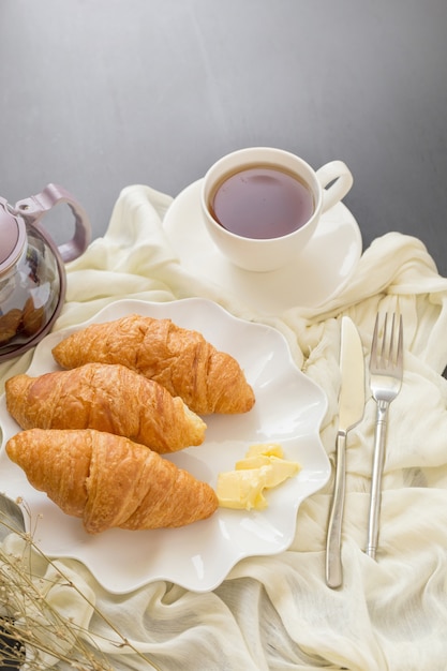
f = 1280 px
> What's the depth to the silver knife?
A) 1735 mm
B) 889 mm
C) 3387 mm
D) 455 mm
B
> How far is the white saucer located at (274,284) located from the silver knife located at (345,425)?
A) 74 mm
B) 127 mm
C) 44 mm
B
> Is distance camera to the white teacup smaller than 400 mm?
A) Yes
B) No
B
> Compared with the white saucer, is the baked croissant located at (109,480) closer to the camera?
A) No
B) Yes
B
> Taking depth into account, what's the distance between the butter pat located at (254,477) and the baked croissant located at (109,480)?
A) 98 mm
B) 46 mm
A
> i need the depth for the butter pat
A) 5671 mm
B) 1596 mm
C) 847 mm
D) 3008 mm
C
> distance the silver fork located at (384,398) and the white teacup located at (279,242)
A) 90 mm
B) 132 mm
B
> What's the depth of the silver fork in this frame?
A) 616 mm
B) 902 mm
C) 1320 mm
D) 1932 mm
B
